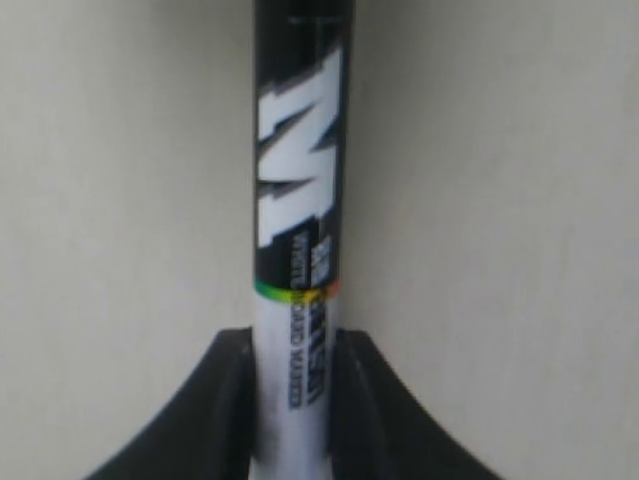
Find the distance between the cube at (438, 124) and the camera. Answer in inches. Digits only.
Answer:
not in frame
How far into the scene is pixel (324, 358), counting from the camera in inches? Digits only.
Answer:
4.1
I'd like the distance from the camera to pixel (189, 86). Answer in inches. Digits only.
Answer:
4.9
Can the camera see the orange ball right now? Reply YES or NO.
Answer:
NO
Give a pixel on the slim smooth marker, and its distance along the optical axis in inches.
Answer:
(298, 162), 3.5 in
